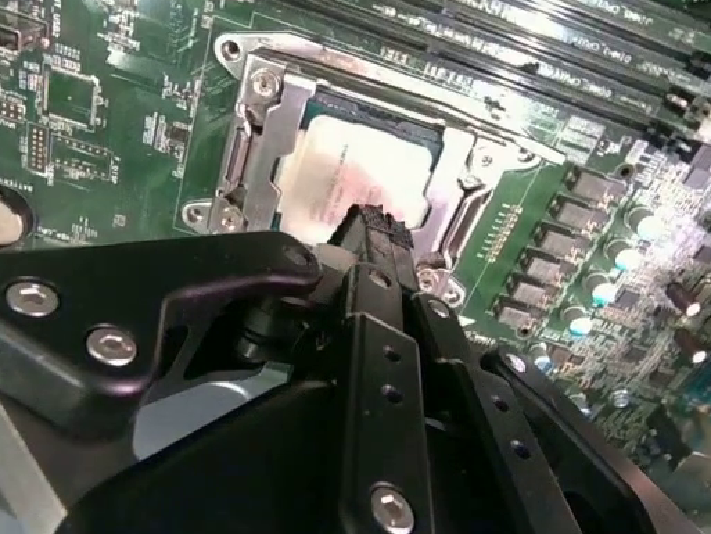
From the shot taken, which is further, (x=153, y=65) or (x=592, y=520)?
(x=153, y=65)

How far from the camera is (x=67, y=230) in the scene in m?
0.19

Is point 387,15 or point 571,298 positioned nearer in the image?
point 387,15

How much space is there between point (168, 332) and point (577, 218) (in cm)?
13.7

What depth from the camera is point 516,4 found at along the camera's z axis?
150mm

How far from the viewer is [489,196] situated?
17.6 cm

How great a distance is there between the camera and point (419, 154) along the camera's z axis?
0.544 ft

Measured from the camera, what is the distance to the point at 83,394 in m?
0.06

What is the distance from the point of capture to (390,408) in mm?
79

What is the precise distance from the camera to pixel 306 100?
16.0cm

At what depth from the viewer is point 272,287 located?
10.2cm

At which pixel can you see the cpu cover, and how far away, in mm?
(257, 153), 168 mm

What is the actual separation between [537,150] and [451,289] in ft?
0.18

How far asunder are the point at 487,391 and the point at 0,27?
0.512ft

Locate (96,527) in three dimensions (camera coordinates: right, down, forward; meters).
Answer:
(-0.025, 0.026, 0.052)

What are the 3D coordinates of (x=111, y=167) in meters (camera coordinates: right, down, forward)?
(-0.080, -0.033, 0.178)

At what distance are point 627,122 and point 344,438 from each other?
139 mm

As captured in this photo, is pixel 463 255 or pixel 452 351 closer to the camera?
pixel 452 351
